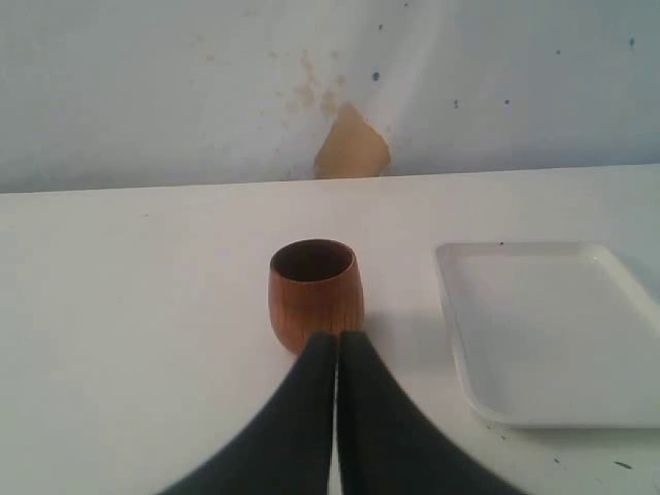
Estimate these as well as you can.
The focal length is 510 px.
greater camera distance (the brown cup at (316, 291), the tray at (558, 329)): tray
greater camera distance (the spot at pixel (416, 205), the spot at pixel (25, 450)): spot at pixel (416, 205)
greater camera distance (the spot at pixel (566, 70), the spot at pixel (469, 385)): spot at pixel (566, 70)
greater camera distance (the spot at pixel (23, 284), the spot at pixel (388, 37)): spot at pixel (388, 37)
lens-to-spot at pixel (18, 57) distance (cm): 70.3
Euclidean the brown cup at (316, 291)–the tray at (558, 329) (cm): 21.3
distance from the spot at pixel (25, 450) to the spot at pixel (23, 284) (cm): 23.8
